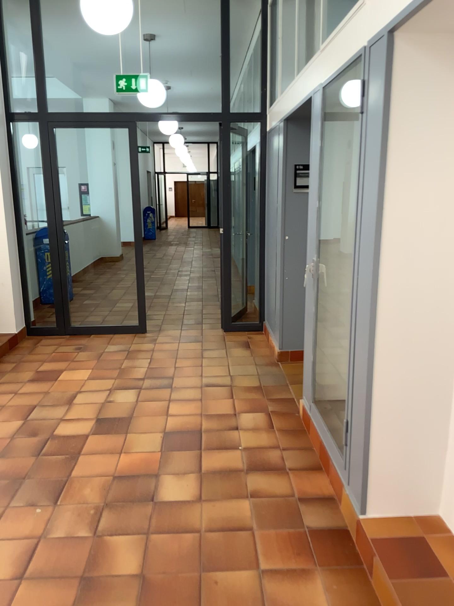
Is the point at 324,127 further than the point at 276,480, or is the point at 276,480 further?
the point at 324,127

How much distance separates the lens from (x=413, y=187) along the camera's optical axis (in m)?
2.02

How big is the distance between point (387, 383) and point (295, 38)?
234 cm

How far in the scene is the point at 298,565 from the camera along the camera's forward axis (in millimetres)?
2143

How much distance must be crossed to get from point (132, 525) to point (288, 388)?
195 cm

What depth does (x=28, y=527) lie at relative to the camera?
93.9 inches

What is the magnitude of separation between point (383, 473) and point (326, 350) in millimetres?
1267

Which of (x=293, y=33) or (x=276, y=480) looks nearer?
(x=276, y=480)

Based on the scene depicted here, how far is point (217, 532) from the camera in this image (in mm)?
2357

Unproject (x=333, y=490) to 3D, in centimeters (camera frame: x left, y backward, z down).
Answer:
(-57, -267, 103)

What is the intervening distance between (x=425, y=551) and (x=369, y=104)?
1.84 meters

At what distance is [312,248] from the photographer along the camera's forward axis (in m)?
3.33

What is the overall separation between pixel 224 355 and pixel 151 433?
5.28 ft

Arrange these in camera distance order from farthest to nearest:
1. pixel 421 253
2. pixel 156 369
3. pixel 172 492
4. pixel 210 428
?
1. pixel 156 369
2. pixel 210 428
3. pixel 172 492
4. pixel 421 253

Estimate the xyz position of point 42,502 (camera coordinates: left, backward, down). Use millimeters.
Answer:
(944, -2584, 1056)

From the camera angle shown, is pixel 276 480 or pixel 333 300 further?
pixel 333 300

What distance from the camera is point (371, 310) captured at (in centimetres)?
212

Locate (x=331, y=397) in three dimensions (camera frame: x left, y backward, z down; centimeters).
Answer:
(-72, -344, 69)

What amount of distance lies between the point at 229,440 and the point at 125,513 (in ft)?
3.00

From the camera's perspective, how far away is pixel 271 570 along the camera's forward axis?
6.96ft

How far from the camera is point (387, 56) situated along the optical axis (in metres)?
1.90

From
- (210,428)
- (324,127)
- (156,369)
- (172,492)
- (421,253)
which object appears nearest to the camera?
(421,253)

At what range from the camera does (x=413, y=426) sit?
2.25m
